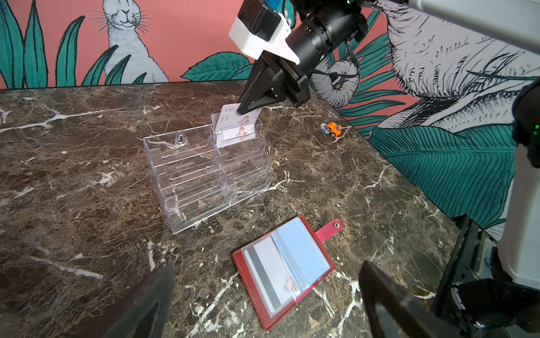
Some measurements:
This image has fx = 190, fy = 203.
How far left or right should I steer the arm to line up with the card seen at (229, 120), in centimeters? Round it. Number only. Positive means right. -6
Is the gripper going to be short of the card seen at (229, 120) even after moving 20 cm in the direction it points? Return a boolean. True
